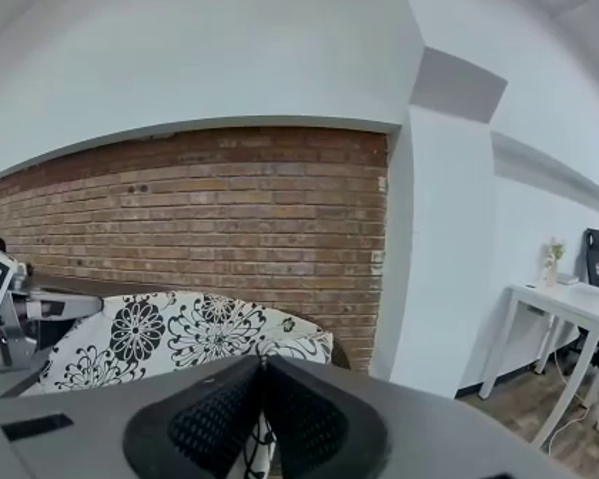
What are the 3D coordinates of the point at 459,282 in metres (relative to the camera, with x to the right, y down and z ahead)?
(0.632, 0.162, 0.751)

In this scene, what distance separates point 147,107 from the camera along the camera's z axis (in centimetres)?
66.5

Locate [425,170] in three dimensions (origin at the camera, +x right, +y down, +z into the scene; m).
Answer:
(0.458, -0.249, 0.722)

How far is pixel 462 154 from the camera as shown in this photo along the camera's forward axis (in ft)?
2.38

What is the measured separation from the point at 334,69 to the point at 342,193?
49.5cm

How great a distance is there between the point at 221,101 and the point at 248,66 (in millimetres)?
181

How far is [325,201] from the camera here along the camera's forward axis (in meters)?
0.89

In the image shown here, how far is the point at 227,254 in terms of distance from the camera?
874 millimetres

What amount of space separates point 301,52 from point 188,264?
1.00 meters

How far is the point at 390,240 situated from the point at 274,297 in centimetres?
54.9

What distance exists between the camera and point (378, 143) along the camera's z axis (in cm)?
89.4

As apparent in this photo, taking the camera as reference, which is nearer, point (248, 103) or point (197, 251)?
point (248, 103)

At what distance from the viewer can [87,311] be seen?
206 mm

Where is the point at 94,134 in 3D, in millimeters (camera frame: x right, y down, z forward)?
(-878, -482, 646)

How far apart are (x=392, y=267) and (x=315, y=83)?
0.78m

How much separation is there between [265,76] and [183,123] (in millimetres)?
366

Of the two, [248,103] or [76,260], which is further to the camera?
[76,260]

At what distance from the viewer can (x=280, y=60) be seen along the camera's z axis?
69.7cm

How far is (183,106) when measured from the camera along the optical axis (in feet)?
2.24

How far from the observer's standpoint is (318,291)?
922 mm

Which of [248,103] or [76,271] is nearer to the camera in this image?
[248,103]
